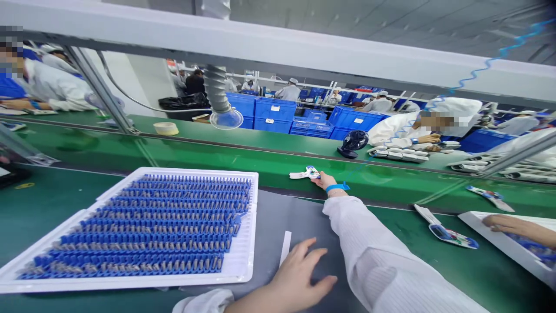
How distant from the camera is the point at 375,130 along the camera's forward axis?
1.137 m

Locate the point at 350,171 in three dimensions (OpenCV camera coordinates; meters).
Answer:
(0.813, 0.189, 1.407)

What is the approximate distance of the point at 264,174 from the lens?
577 millimetres

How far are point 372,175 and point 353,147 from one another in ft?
2.604

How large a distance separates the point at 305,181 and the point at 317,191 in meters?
0.075

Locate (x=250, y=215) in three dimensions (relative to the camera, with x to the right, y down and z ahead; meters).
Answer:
(-0.057, 0.193, 0.344)

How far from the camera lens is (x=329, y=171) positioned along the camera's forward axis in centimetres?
92.5

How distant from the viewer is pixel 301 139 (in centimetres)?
106.6

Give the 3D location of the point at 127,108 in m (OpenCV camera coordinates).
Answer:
(-1.429, -0.655, 1.322)

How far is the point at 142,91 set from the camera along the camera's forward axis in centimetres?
162.0

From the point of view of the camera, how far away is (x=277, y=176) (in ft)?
1.875

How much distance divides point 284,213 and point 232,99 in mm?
2017

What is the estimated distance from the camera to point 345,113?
1.879 meters

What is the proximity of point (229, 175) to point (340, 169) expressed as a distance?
823 mm

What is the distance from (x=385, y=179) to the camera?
124.3 cm

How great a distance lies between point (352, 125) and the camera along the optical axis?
1981 millimetres

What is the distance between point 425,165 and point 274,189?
3.766 feet
